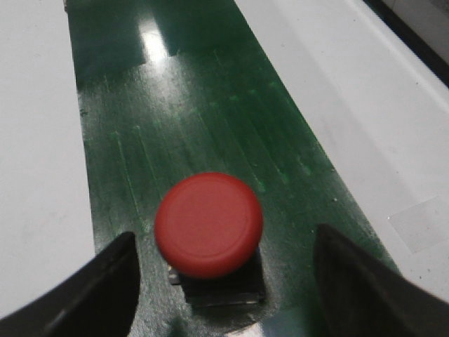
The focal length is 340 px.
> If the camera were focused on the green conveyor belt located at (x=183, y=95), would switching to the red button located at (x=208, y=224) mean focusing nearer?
Yes
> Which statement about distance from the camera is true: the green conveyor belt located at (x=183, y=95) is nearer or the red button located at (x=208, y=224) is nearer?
The red button is nearer
